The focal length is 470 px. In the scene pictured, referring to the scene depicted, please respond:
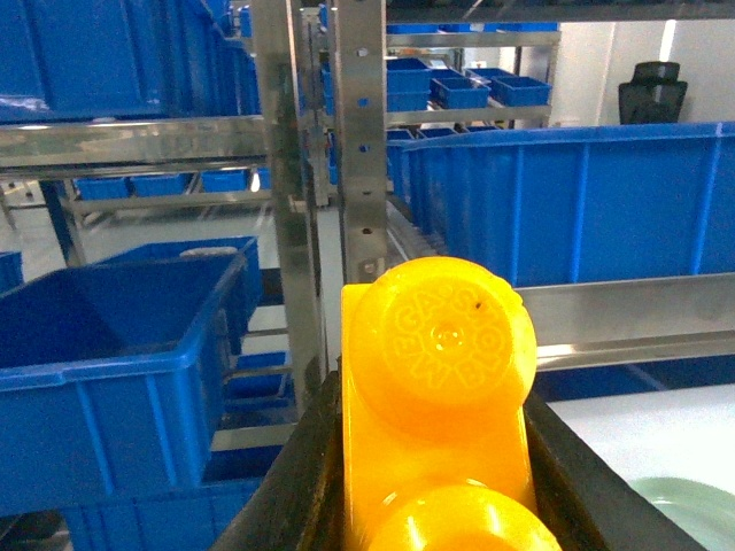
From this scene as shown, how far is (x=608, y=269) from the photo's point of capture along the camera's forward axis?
492mm

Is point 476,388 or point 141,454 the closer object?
point 476,388

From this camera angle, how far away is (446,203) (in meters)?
0.560

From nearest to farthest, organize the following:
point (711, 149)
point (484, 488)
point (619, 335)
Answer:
point (484, 488), point (711, 149), point (619, 335)

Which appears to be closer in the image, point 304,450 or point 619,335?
point 304,450

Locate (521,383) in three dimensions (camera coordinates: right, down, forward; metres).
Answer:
(0.021, 0.014, 0.067)

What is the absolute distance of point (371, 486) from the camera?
0.069 meters

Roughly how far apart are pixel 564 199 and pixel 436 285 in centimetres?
43.3

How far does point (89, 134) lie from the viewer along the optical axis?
0.461 metres

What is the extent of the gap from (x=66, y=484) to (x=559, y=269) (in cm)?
54.9

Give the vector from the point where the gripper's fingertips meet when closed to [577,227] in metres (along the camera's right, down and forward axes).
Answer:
(0.191, -0.080, 0.364)

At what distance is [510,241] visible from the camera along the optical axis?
471 mm

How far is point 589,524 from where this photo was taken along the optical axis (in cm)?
6.5

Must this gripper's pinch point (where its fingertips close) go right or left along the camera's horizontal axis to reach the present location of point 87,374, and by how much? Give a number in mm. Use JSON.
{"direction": "left", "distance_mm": 283}

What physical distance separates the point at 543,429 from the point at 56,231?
1393 mm

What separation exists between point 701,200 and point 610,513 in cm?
50.8

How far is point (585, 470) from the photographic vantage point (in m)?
0.067

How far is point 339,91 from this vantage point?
486 millimetres

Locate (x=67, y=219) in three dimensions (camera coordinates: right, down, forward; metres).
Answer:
(-0.790, -0.167, 1.178)

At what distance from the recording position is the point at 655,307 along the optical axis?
1.698 feet

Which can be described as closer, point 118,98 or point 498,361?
point 498,361

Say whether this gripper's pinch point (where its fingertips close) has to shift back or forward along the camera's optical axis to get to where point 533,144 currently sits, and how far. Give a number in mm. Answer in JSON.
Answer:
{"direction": "forward", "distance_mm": 334}

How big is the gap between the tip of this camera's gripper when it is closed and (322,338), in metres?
0.490

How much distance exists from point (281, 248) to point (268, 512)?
1.582ft

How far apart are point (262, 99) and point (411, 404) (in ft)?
1.521

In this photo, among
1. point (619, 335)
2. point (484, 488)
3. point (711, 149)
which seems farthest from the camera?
point (619, 335)

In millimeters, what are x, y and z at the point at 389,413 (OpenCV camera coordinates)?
(2, 19, 70)
